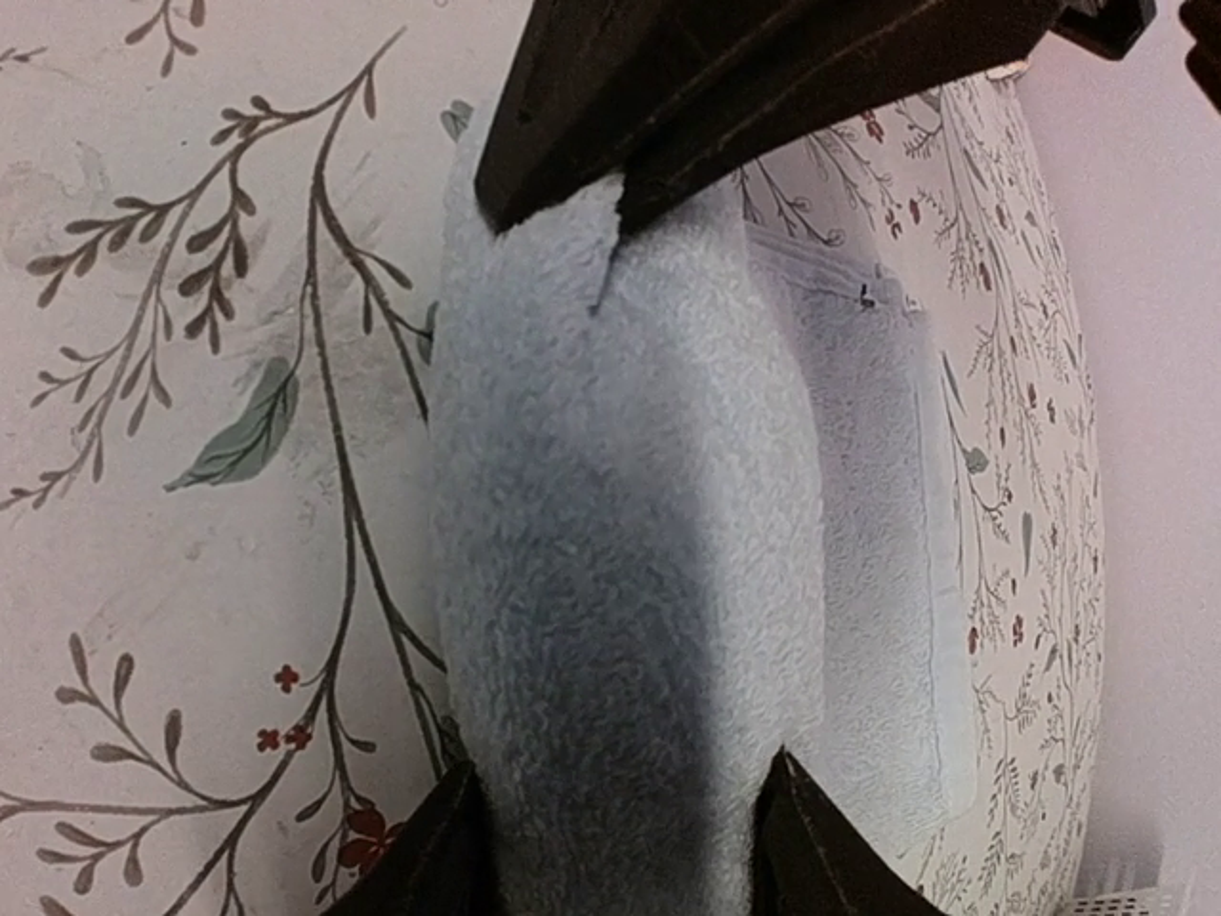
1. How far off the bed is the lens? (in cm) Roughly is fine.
10
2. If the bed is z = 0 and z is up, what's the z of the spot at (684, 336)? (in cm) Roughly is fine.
4
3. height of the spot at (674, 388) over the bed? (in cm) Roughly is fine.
4
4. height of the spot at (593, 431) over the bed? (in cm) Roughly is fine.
4
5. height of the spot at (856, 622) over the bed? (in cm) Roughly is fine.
0
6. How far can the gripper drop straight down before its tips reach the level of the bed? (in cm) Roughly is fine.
2
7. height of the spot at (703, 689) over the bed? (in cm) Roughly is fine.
4
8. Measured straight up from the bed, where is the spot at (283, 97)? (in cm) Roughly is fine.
0
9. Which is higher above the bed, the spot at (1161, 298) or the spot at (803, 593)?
spot at (1161, 298)
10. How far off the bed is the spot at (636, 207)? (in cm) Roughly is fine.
4
